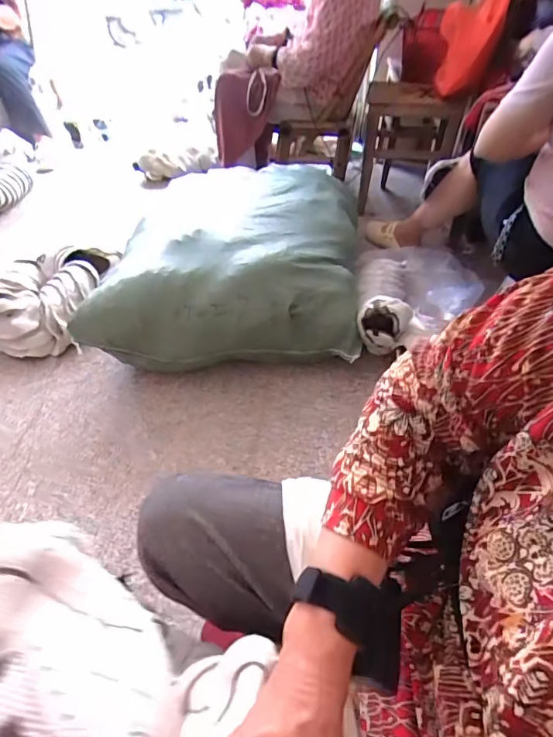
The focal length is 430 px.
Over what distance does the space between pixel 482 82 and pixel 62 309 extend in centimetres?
158.1

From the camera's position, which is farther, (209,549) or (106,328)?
(106,328)

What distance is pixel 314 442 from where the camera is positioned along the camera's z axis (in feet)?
3.43

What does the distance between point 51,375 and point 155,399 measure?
34.8cm

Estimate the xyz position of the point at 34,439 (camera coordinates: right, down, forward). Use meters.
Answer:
(-0.629, 0.184, 1.116)

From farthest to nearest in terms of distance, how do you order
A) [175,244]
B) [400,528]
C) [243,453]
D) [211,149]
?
[211,149], [175,244], [243,453], [400,528]

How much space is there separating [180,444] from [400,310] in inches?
25.96

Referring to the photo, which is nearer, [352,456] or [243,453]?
[352,456]

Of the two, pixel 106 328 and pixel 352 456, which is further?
pixel 106 328

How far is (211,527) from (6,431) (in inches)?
36.99

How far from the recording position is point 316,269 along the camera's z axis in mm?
1141

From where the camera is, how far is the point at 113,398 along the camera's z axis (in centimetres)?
120.9

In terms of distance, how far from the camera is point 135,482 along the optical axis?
100.2 centimetres

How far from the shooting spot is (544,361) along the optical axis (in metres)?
0.24

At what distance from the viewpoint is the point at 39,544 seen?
400 millimetres

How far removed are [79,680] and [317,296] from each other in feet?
3.16

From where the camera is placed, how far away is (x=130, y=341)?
111.3 centimetres

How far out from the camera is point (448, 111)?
1.53 m

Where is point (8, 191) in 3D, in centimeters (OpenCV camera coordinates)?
(-135.7, -89.7, 217.7)

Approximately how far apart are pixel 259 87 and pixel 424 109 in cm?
112.8

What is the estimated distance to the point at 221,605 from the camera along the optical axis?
1.539 feet

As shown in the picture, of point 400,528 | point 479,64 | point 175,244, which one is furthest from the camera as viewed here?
point 479,64

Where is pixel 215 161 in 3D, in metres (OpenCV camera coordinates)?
(-0.358, -1.220, 2.528)
